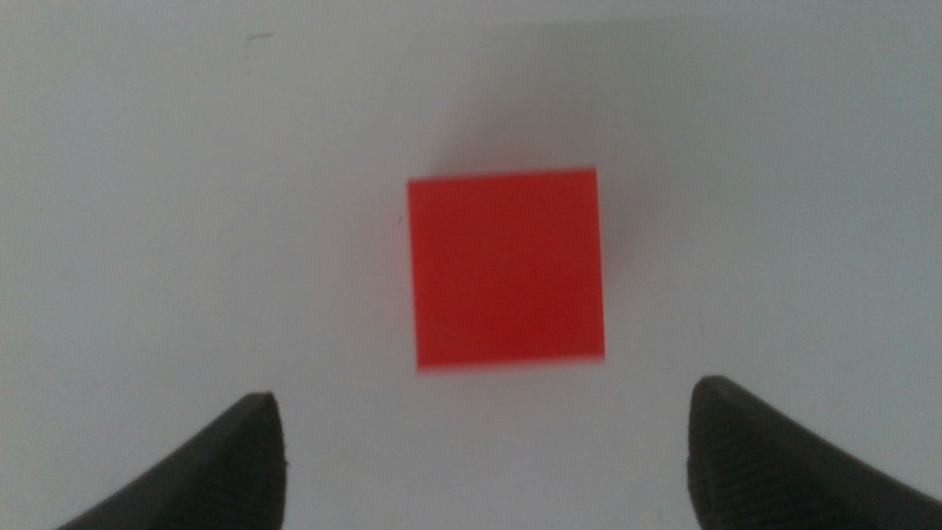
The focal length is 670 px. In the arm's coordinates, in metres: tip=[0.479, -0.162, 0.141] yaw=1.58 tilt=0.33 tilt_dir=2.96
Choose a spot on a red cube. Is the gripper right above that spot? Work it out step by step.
Red cube: pixel (507, 268)
Spot straight below the gripper: (475, 378)
Offset right in the image ≈ 0.009 m
Offset up in the image ≈ 0.028 m
Image right, in the arm's axes = (cos(yaw), sin(yaw)) = (cos(1.58), sin(1.58)) = (-0.009, 1.000)
Image up, in the arm's axes = (-sin(yaw), cos(yaw)) = (-1.000, -0.009)
Move = offset right × image right + offset up × image up = 0.009 × (-0.009, 1.000) + 0.028 × (-1.000, -0.009) = (-0.028, 0.009) m
Target = tip + move = (0.479, -0.162) + (-0.028, 0.009) = (0.451, -0.153) m
Length of the move = √((-0.028)² + 0.009²) = 0.029 m
Lined up (within 0.02 m)? 0.029 ≥ 0.02, so no
